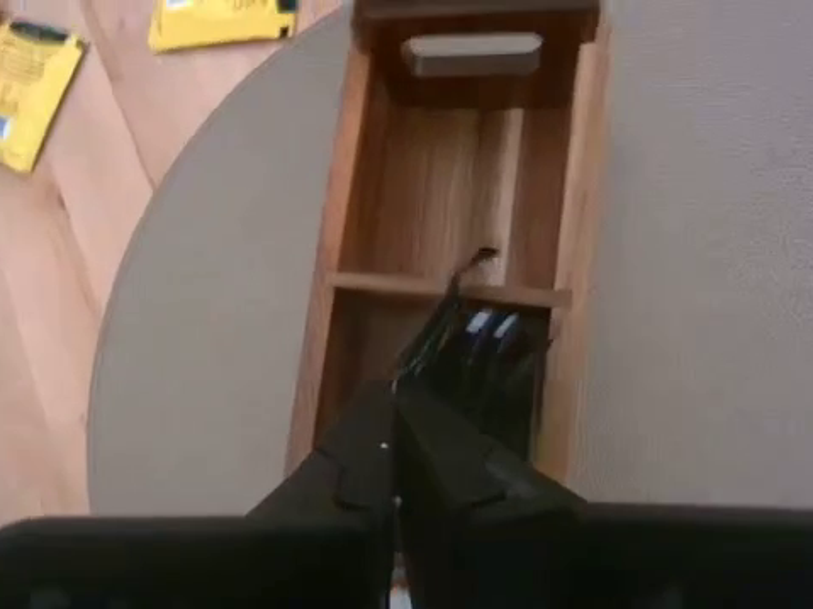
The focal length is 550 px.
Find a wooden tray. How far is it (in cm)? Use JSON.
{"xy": [465, 163], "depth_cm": 20.1}
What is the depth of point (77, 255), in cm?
26.2
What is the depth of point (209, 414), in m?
0.23
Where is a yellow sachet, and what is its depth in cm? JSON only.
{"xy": [179, 31], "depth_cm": 25.8}
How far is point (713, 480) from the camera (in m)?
0.17
